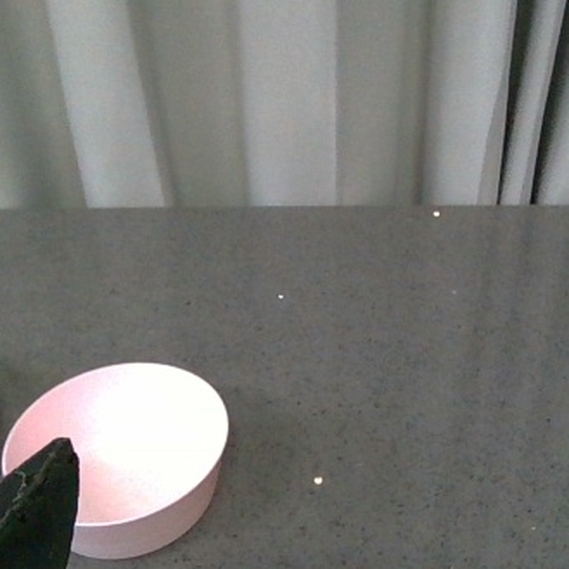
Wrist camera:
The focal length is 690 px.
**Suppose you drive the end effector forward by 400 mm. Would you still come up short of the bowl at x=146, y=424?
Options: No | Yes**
No

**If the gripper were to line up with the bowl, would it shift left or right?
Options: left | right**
left

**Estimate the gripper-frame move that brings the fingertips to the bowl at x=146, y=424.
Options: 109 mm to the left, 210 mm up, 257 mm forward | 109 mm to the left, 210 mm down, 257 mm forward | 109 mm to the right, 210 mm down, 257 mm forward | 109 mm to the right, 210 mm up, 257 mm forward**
109 mm to the left, 210 mm down, 257 mm forward

